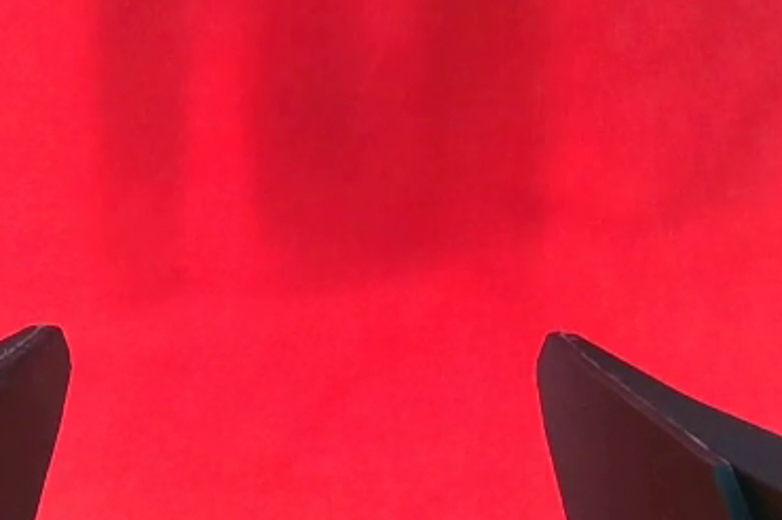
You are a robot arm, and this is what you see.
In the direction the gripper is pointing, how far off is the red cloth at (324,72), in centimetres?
6.4 cm
